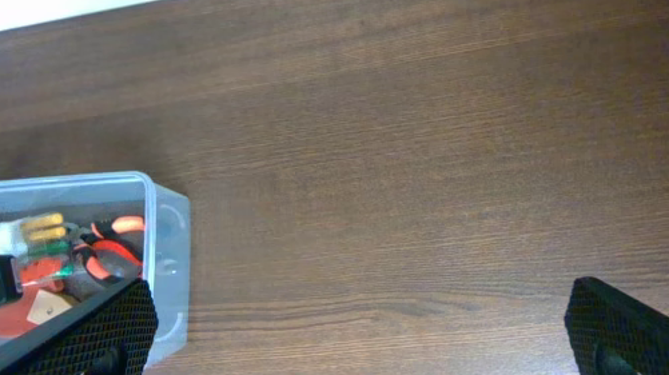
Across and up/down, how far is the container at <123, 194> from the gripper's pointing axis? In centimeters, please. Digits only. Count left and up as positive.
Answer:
25.1, -17.3
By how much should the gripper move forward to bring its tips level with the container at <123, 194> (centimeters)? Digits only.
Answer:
32.4
